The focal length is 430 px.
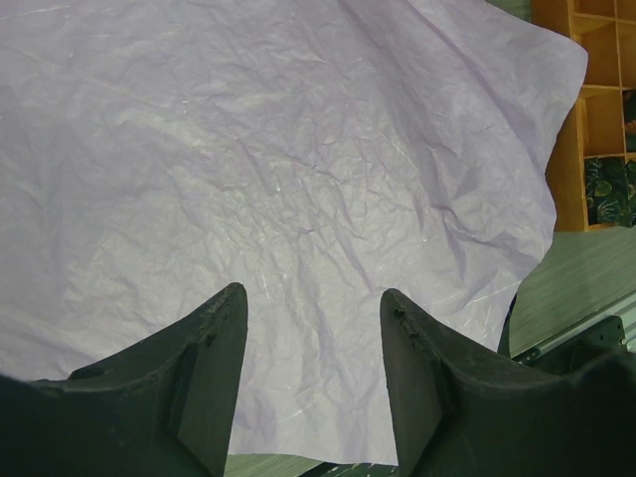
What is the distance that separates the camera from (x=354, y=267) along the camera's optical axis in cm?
43.0

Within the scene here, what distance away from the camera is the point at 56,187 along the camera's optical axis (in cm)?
32.2

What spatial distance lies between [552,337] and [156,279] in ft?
1.61

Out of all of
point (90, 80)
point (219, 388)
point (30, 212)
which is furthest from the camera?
point (90, 80)

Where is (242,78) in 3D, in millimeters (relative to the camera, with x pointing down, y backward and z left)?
(-146, -390, 68)

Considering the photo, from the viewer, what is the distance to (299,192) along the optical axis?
408mm

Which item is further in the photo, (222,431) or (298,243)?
(298,243)

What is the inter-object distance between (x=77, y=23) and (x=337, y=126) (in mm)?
234

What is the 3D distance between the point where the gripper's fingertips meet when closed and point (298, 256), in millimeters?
259

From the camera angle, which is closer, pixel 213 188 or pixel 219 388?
pixel 219 388

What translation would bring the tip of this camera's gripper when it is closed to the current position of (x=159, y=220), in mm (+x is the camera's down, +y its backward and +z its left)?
(-34, -205, 129)

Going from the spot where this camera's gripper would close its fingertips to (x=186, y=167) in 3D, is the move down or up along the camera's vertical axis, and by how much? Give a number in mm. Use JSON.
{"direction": "up", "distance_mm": 80}

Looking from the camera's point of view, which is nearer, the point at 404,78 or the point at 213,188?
the point at 213,188

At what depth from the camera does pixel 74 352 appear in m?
0.32

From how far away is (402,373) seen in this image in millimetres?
104

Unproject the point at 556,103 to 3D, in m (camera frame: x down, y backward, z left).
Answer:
(-0.159, -0.503, -0.281)

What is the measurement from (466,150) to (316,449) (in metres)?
0.34

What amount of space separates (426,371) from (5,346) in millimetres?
335

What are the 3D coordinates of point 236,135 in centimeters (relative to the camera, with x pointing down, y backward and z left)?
(-9.3, -38.7, 7.4)

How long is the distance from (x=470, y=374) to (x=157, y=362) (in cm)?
5.6

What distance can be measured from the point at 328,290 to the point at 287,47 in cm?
23.6

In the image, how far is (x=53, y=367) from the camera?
31.6cm

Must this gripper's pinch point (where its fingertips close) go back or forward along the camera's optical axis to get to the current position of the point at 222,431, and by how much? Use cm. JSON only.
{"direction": "back", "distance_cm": 4.1}

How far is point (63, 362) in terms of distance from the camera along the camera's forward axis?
318 mm

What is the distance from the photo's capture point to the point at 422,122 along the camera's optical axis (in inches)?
17.80

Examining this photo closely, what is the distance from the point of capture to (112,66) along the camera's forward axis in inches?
13.69

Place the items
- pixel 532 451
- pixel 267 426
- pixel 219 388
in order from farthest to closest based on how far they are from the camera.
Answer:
pixel 267 426 → pixel 219 388 → pixel 532 451
